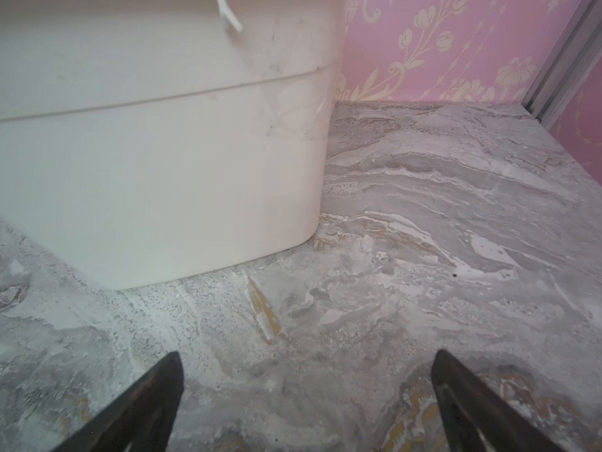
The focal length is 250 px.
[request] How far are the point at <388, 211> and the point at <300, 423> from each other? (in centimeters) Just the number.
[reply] 17.0
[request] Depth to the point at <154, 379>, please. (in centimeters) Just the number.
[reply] 8.4
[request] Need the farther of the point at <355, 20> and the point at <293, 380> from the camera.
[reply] point at <355, 20>
